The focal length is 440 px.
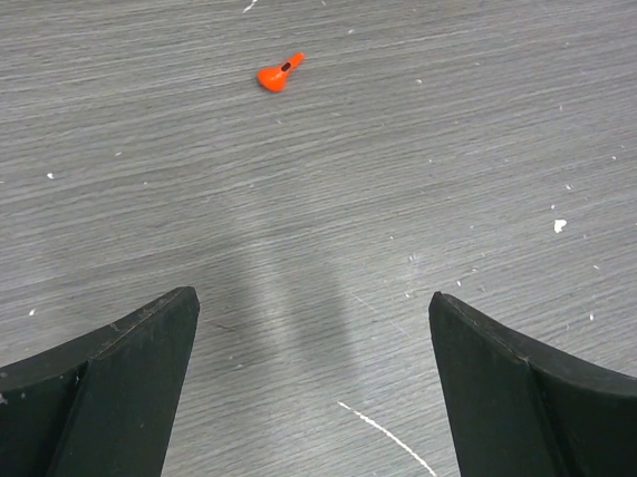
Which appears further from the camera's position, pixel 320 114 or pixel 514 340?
pixel 320 114

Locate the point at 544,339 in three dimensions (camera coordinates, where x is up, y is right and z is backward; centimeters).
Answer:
(-6.3, 14.2, -27.1)

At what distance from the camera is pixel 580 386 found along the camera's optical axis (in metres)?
0.07

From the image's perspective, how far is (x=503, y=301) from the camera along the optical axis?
0.27m

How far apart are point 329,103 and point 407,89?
53 millimetres

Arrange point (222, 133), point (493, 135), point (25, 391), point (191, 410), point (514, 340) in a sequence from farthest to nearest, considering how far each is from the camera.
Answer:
point (493, 135) > point (222, 133) > point (191, 410) > point (514, 340) > point (25, 391)

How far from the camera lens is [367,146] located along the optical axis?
26.9 centimetres

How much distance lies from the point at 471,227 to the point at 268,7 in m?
0.18

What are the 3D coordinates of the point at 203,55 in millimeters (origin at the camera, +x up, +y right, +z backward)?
(108, -68, -259)

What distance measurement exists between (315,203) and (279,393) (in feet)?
0.36

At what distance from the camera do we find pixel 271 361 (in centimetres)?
24.0

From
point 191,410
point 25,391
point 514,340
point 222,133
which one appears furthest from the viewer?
point 222,133

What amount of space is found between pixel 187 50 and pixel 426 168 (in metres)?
0.16

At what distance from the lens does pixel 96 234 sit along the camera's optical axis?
23.3cm

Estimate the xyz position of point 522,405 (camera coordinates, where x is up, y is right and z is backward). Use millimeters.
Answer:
(-32, 39, -83)

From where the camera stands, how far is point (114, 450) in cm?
8.9

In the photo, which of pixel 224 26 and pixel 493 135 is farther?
pixel 493 135

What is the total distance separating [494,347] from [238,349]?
0.552ft

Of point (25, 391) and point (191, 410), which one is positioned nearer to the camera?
point (25, 391)

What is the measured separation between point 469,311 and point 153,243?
0.18m

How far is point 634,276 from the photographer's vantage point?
290 mm

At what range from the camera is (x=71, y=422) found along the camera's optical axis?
0.07 metres

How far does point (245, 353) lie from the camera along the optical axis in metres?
0.24
